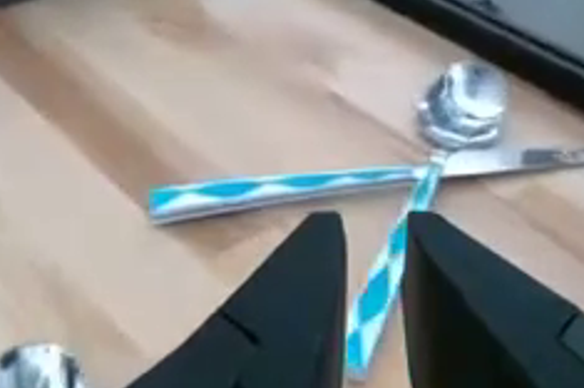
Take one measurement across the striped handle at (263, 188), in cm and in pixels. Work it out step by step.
Real size ~ 11.2 cm
Edge pixels: (151, 207), (396, 166)
Size in pixels = sqrt((396 - 151)**2 + (207 - 166)**2) = 248 px
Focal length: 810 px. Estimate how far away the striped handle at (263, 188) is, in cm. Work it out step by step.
Depth = focal length * real size / size in pixels = 810 * 11.2 / 248 = 36.6 cm
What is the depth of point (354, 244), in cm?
34.0
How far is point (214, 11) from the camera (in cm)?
49.8
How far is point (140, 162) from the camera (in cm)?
37.4
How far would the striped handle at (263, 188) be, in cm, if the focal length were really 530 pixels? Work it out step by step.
Depth = focal length * real size / size in pixels = 530 * 11.2 / 248 = 23.9 cm
